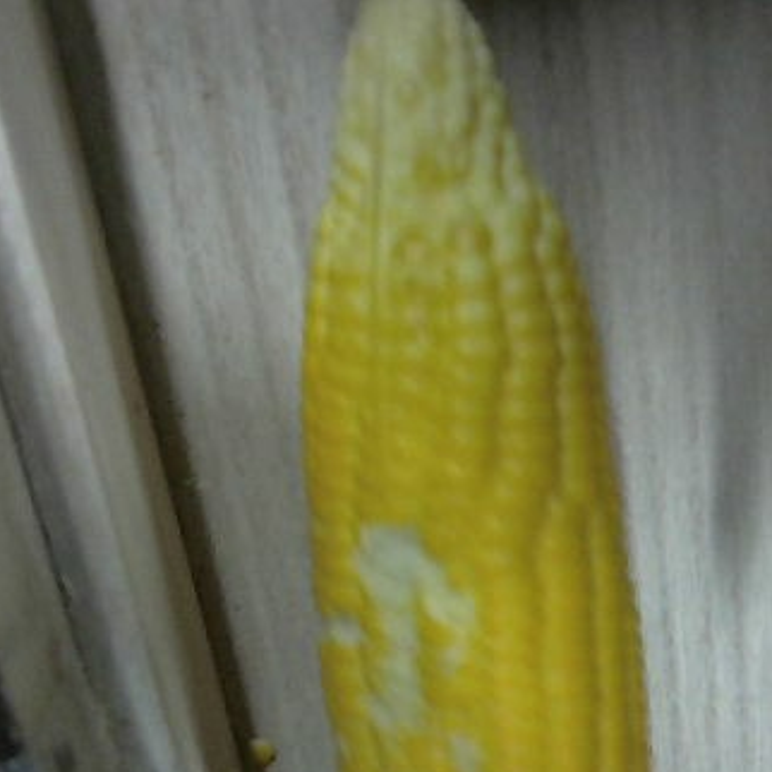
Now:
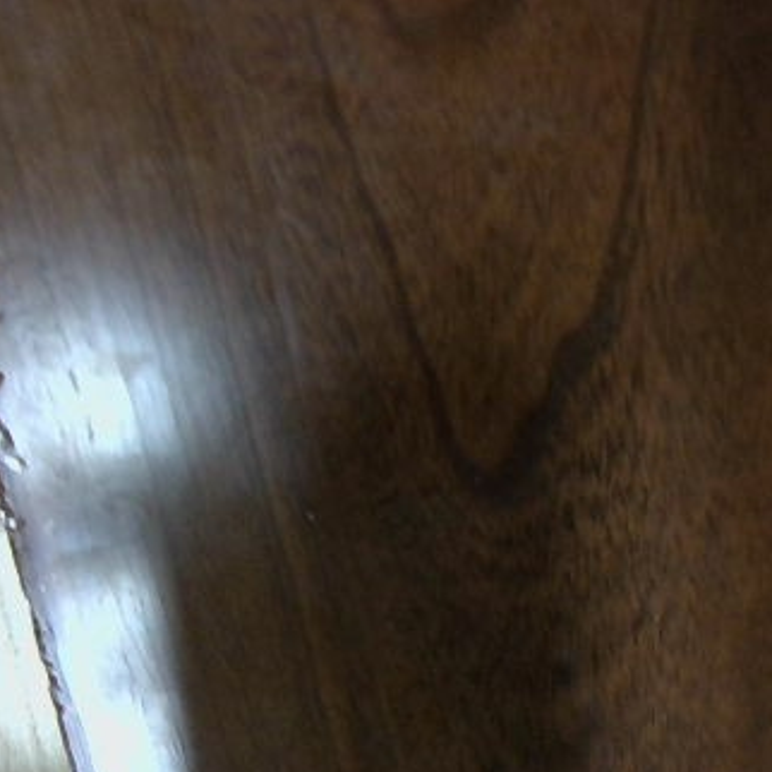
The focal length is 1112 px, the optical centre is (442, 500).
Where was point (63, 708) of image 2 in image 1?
out of view
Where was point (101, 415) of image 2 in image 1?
out of view
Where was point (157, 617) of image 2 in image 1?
out of view
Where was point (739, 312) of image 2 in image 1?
out of view
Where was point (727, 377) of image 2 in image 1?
out of view
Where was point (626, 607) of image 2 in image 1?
out of view
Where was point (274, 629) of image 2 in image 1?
out of view
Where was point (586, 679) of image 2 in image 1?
out of view
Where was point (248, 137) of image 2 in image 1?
out of view
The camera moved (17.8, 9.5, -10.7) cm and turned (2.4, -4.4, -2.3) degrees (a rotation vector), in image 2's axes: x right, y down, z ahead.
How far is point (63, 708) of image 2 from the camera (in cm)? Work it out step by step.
In image 1: out of view, so can't triangulate
Depth by eye ≈ 23.7 cm
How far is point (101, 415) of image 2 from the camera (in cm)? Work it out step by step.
In image 1: out of view, so can't triangulate
Depth by eye ≈ 22.2 cm
